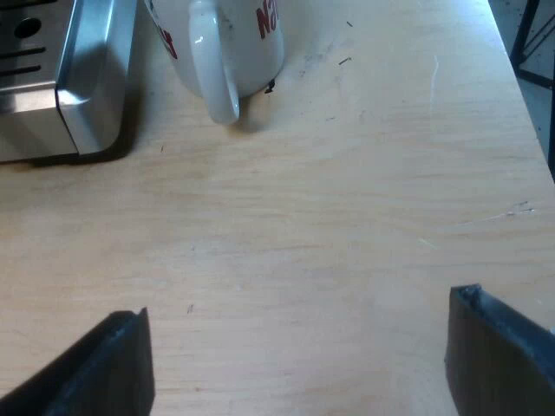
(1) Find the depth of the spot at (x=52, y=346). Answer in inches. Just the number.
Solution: 11.7
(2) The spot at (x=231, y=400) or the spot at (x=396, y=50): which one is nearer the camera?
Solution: spot at (x=231, y=400)
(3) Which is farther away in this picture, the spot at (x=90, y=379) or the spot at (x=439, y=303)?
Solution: spot at (x=439, y=303)
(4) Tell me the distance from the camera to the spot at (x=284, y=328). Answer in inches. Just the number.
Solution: 11.3
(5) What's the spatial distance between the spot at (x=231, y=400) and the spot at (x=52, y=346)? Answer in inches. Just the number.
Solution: 4.3
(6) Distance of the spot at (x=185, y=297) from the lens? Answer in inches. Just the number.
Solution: 11.9
